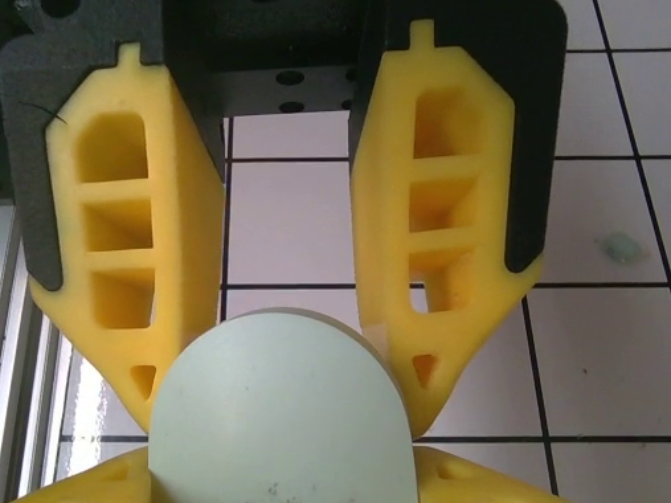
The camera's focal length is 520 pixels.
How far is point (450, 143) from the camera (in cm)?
8.4
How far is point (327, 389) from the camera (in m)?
0.076
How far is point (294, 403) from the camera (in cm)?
7.6
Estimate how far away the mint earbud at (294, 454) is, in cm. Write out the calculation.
Real span ~ 3.9 cm
Opposite edges: (148, 454), (413, 454)
Apparent span = 413 - 148 = 265 px
Depth = focal length * real span / apparent span = 520 * 3.9 / 265 = 7.7 cm
